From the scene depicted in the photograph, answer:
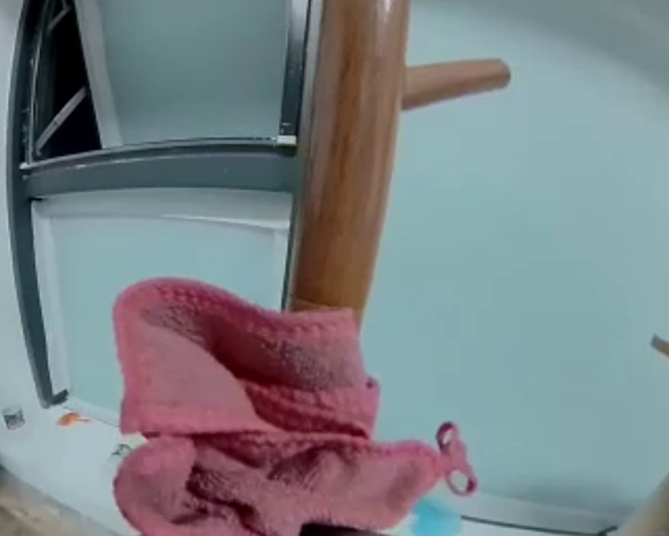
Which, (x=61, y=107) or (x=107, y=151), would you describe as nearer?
(x=107, y=151)

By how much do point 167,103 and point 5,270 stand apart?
65.8 cm

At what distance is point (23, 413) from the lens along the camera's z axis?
0.609m

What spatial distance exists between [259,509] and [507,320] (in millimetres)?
710

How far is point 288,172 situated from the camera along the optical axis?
60.6 cm

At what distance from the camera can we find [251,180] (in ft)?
2.021

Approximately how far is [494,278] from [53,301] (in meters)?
1.179

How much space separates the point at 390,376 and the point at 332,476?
0.652m

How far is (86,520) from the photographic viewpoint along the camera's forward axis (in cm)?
43.9

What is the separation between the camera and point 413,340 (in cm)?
67.9

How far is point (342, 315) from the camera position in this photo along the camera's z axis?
94 mm

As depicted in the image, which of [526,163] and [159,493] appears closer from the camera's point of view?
[159,493]

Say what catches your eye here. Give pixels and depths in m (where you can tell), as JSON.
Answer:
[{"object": "pole", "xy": [347, 90]}, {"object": "pink cloth", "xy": [240, 424], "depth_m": 0.075}]

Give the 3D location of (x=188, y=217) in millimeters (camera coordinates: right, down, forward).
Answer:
(-321, -127, 681)

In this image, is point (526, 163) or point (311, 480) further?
point (526, 163)

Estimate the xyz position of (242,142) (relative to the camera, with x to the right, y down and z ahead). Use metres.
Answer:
(-0.166, -0.249, 0.606)

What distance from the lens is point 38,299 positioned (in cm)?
69.9

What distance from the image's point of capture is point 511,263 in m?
0.649
